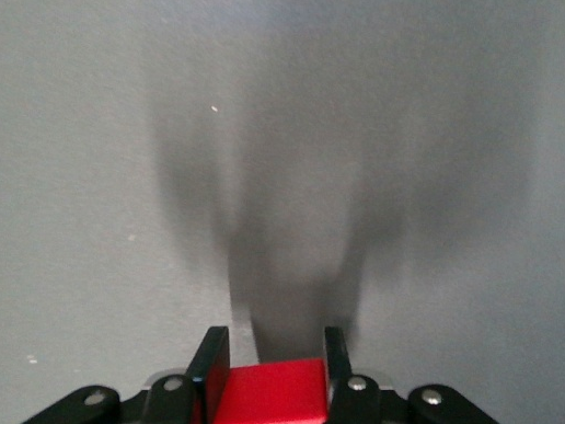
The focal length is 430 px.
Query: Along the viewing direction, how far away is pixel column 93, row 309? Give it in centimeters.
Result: 17.9
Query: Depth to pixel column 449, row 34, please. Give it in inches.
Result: 5.9
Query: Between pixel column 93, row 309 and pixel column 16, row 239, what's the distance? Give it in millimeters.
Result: 41
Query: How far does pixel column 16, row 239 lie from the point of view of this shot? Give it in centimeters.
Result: 17.2
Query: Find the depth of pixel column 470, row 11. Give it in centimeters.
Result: 14.8
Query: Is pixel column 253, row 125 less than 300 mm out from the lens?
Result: yes
